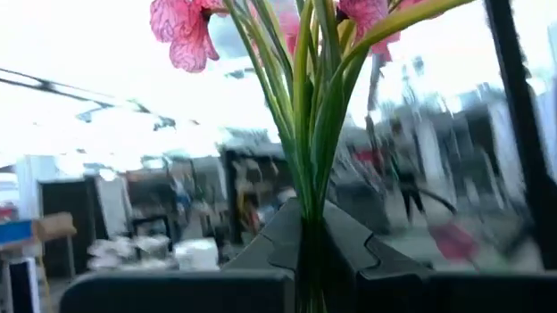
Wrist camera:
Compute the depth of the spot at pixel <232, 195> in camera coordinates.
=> The depth is 116.1 cm.
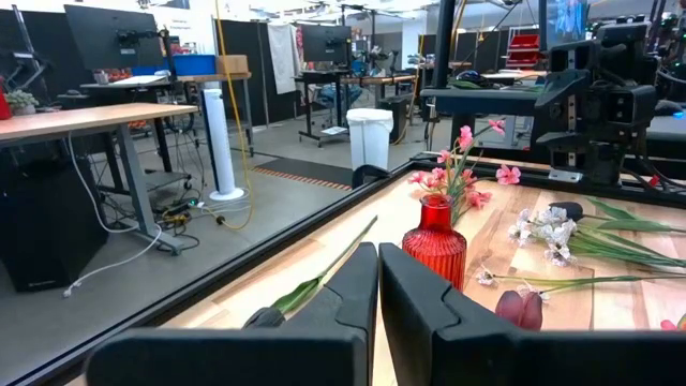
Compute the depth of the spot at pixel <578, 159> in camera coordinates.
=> The depth is 52.1 cm.
